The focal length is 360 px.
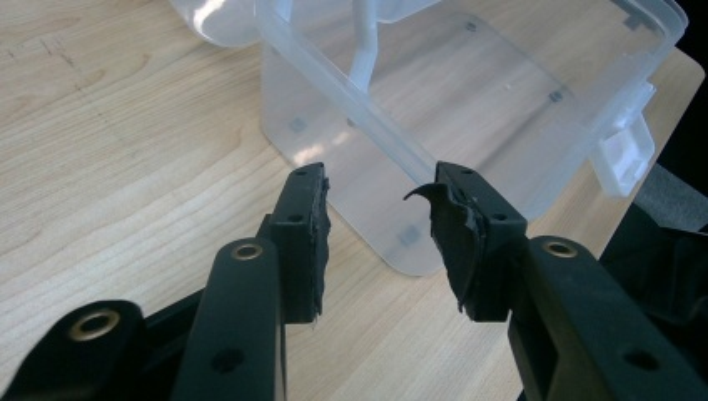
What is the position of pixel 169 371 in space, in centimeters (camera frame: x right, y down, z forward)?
(-3.2, 3.0, 6.3)

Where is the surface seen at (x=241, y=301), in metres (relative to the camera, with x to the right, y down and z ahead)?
(-0.019, 0.017, 0.062)

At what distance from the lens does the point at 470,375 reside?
220mm

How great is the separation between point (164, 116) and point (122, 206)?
0.073 meters

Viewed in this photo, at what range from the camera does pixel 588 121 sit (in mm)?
230

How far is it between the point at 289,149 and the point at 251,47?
11.5 centimetres

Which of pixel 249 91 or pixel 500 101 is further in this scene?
pixel 500 101

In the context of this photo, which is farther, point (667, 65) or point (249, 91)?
point (667, 65)

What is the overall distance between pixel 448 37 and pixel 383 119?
271mm

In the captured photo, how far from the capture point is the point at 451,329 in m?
0.231

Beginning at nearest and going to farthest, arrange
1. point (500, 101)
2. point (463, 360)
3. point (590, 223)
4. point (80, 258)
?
1. point (80, 258)
2. point (463, 360)
3. point (590, 223)
4. point (500, 101)

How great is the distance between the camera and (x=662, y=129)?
398 mm

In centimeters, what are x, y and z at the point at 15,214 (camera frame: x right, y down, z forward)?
(-19.1, 0.8, 20.3)

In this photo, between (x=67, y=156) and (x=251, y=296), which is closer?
(x=251, y=296)

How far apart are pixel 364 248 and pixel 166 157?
0.146 metres

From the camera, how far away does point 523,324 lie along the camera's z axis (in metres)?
0.074

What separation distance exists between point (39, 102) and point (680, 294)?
1.703 feet

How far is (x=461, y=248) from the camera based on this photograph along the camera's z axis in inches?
3.54

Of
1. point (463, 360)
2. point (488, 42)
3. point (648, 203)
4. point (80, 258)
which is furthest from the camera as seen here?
point (648, 203)

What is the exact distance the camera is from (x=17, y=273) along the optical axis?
190mm

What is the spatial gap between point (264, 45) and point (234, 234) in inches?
4.50

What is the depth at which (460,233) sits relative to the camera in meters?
0.090

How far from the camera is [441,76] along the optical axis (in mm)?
348
